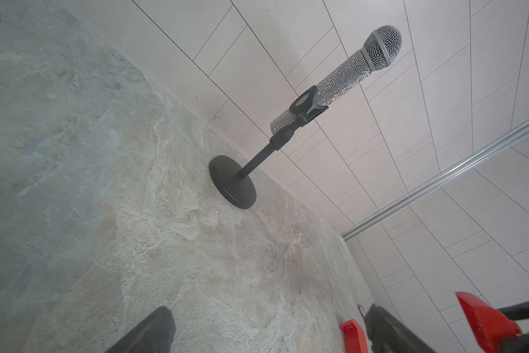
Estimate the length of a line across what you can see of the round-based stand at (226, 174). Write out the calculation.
Real size ≈ 10.3 cm
Edges: (214, 157), (251, 206)
Apparent size = √((251 - 214)² + (206 - 157)²) = 61 px
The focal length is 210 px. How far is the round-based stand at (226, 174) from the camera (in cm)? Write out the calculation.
Depth = focal length × real size / apparent size = 210 × 10.3 / 61 = 35.5 cm
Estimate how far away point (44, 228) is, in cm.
14.5
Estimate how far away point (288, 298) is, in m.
0.329
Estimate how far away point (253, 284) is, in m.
0.283
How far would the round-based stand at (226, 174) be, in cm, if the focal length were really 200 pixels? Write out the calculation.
Depth = focal length × real size / apparent size = 200 × 10.3 / 61 = 33.8 cm
